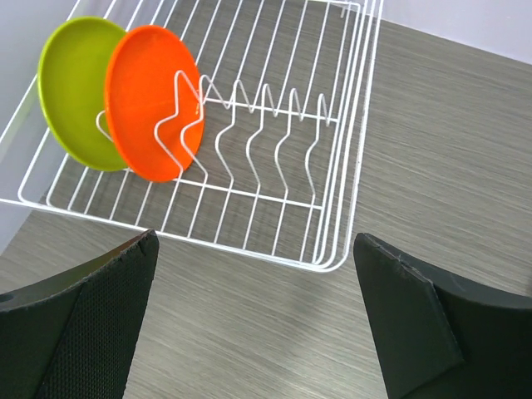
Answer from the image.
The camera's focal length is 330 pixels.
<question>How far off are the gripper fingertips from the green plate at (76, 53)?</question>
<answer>276mm</answer>
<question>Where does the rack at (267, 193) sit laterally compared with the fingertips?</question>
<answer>right: 5mm</answer>
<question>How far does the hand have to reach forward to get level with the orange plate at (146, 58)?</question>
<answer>221mm</answer>
